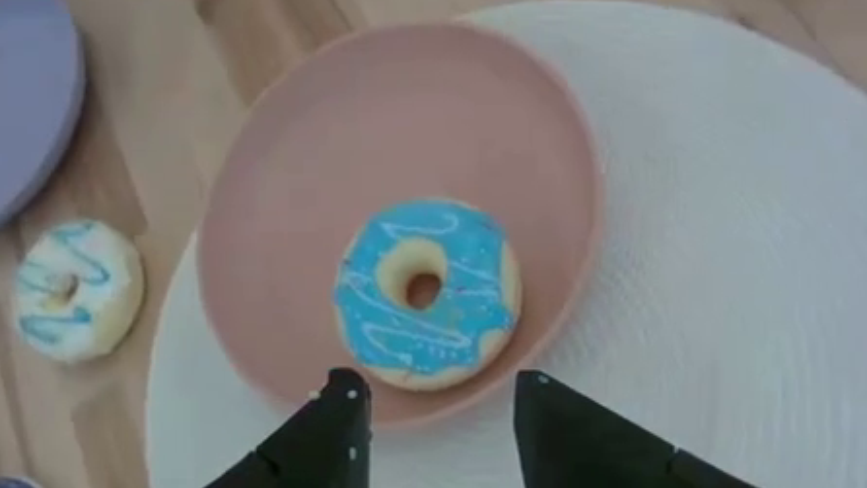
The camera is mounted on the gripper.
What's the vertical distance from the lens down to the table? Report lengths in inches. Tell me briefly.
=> The camera is at 10.8 inches.
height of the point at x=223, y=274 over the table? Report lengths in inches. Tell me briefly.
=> Its height is 0.9 inches.
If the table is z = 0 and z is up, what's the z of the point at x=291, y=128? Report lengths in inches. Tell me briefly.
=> Its height is 0.6 inches.
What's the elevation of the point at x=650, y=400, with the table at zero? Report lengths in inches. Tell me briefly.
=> Its height is 0.0 inches.
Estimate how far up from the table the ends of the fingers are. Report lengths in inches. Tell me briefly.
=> I'd estimate 6.6 inches.
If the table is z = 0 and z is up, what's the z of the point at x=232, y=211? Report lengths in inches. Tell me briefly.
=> Its height is 0.8 inches.
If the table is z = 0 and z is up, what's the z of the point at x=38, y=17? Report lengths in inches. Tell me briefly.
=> Its height is 0.7 inches.
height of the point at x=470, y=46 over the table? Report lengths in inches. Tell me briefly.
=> Its height is 0.9 inches.
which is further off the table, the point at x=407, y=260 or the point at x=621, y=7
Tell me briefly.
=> The point at x=407, y=260 is higher.
